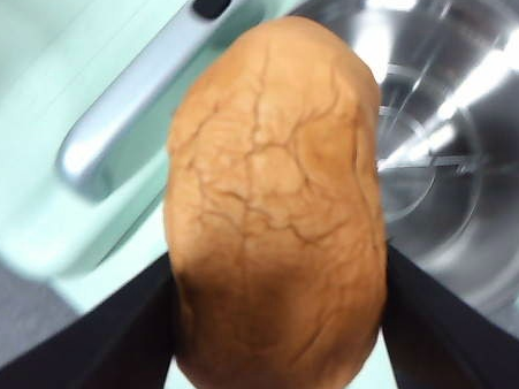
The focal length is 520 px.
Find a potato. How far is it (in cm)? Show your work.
Pixel: (276, 243)
Opposite edges: (166, 222), (381, 212)
Apparent size = √((381 - 166)² + (222 - 212)²) = 215 px
Real size ≈ 4.3 cm
Distance from the camera = focal length × real size / apparent size = 520 × 4.3 / 215 = 10.4 cm
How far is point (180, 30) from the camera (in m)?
0.256
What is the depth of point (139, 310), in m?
0.091
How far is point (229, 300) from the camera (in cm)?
9.8
